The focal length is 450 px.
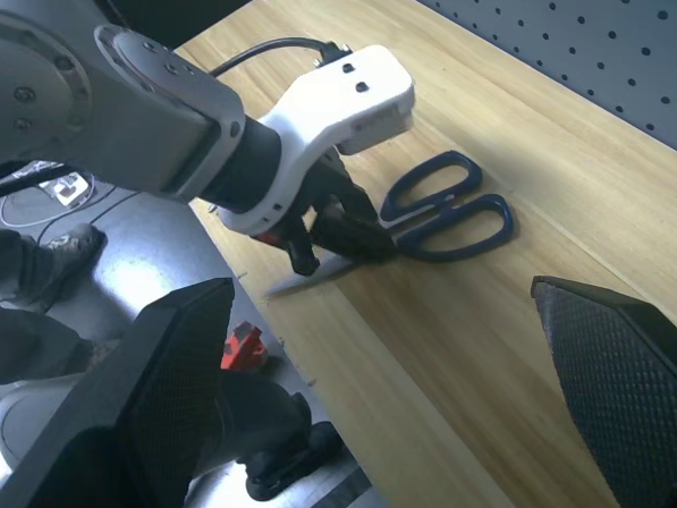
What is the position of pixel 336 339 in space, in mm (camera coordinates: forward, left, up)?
(290, 1, -55)

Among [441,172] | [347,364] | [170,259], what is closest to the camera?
[347,364]

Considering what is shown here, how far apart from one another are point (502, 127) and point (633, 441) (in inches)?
11.92

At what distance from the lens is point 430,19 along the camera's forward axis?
0.410m

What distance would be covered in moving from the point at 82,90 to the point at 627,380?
0.175m

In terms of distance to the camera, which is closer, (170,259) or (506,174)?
(506,174)

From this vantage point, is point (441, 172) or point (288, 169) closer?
point (288, 169)

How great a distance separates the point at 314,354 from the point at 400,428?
6.9 centimetres

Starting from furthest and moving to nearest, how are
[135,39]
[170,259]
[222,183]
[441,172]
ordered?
1. [170,259]
2. [441,172]
3. [222,183]
4. [135,39]

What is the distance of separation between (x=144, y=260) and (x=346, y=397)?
42.60 inches

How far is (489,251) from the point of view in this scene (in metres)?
0.294

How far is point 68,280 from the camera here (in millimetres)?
1222

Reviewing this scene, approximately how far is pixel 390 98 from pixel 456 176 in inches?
5.35

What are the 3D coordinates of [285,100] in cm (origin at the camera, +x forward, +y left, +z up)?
(22.6, 2.7, 7.8)

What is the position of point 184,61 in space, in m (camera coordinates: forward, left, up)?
(0.193, 0.067, 0.084)

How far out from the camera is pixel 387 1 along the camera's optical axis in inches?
17.25

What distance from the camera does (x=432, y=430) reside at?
0.829ft

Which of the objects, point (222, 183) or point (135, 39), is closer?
point (135, 39)

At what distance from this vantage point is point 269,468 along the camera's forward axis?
79.6 centimetres

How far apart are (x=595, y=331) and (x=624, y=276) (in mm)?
223

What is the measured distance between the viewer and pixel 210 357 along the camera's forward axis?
8.9 centimetres

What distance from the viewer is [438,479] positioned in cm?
24.1

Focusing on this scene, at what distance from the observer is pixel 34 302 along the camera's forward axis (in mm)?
1146
